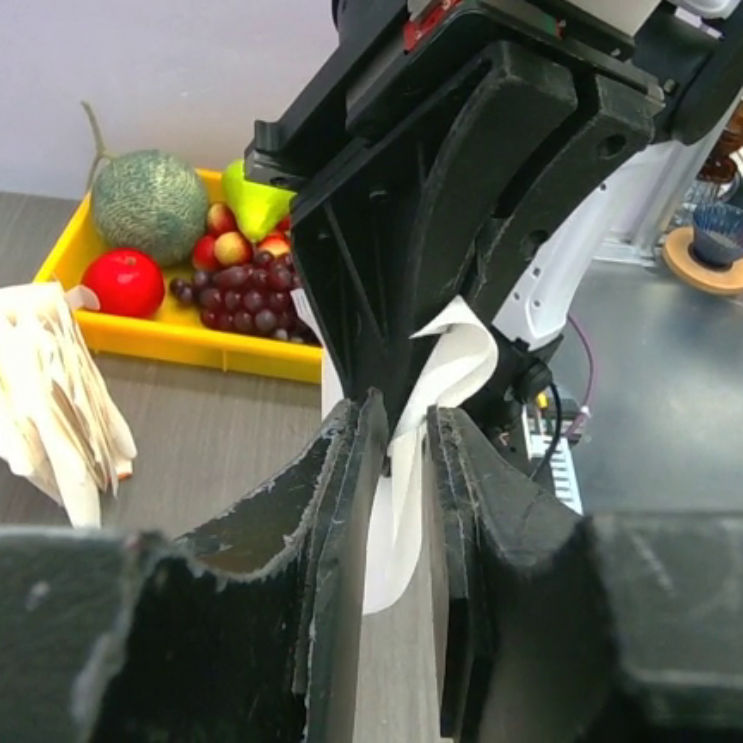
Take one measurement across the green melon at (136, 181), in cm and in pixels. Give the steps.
Actual span ≈ 10.4 cm
Opposite edges: (103, 239), (155, 150)
Apparent span = sqrt((155 - 103)^2 + (239 - 150)^2) = 103 px
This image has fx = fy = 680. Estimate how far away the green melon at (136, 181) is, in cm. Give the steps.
Depth = focal length * actual span / apparent span = 680 * 10.4 / 103 = 68.7 cm
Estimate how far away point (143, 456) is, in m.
0.599
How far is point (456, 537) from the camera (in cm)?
7.9
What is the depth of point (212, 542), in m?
0.072
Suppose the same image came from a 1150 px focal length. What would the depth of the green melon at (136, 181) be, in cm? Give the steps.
Depth = focal length * actual span / apparent span = 1150 * 10.4 / 103 = 116.1 cm
